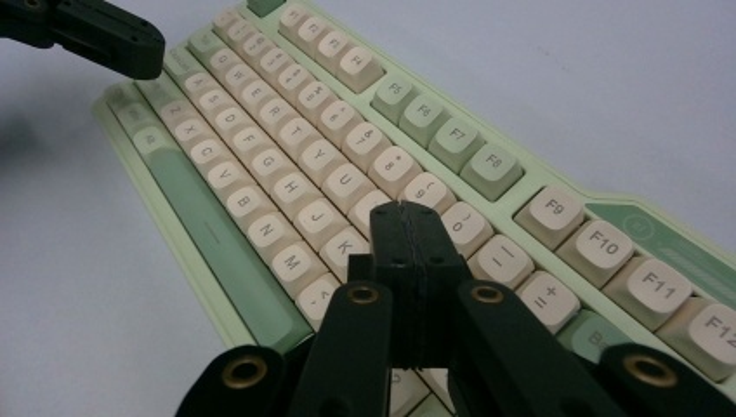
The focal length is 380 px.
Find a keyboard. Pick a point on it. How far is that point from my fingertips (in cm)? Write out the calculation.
Where the fingertips would meet: at (397, 230), depth ≈ 11.2 cm
Keyboard: at (285, 131), depth ≈ 17.9 cm
Forward = object depth - fingertip depth = 17.9 - 11.2 = 6.7 cm
Right of the fingertips ≈ -4.8 cm
Down from the fingertips ≈ -4.3 cm
Total distance = √(forward² + right² + down²) = √(6.7² + (-4.8)² + (-4.3)²) = 9.3 cm
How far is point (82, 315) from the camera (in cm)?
17.9
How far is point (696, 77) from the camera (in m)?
0.202
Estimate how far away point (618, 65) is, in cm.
21.3
